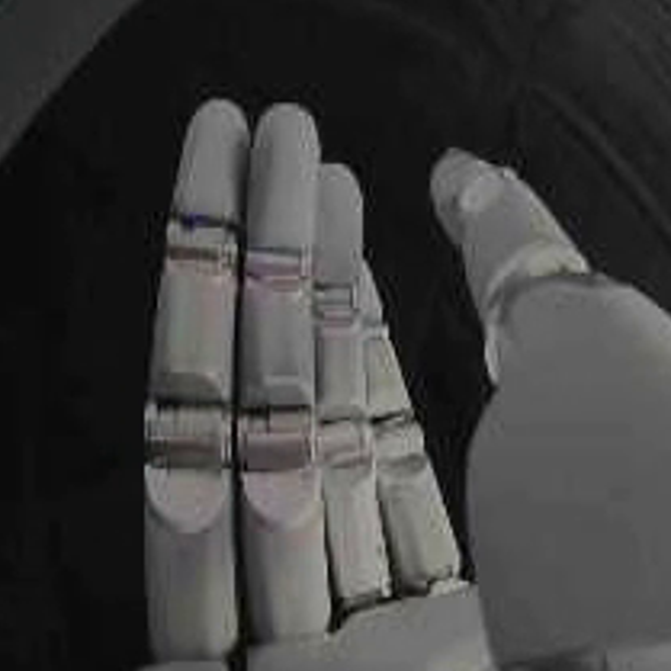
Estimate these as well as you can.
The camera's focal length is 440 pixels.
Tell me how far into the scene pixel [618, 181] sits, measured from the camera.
about 751 millimeters
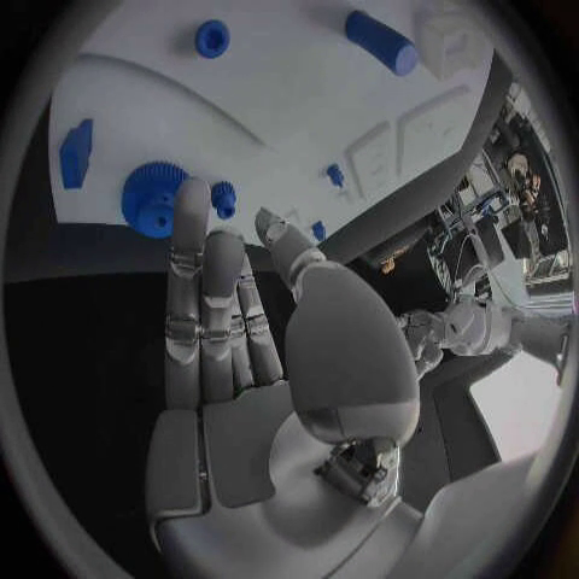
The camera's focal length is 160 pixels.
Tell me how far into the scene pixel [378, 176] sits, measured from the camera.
about 177 millimeters
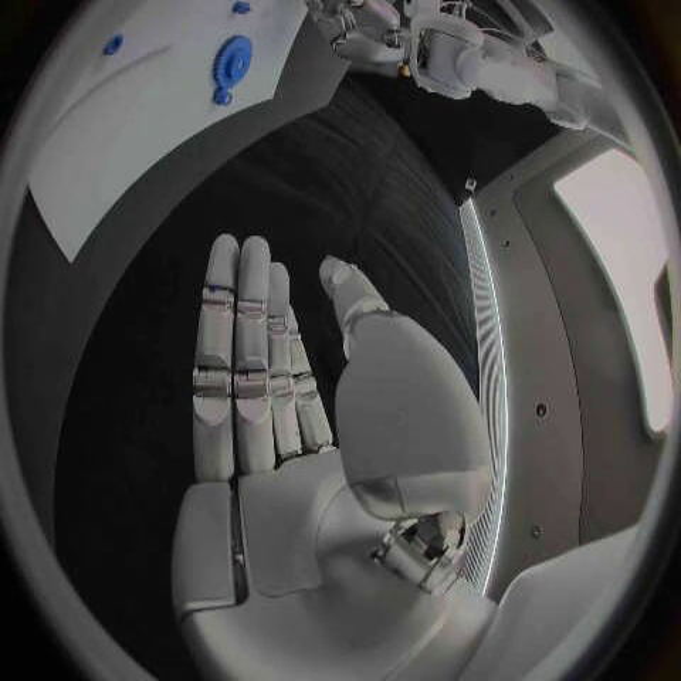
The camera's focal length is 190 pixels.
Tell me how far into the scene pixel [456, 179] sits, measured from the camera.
about 1927 millimeters
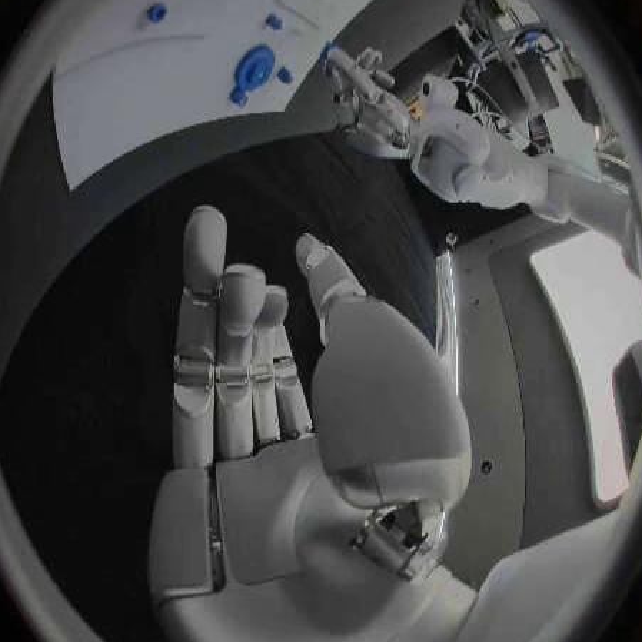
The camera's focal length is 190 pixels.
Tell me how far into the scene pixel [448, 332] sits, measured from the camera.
about 1574 millimeters
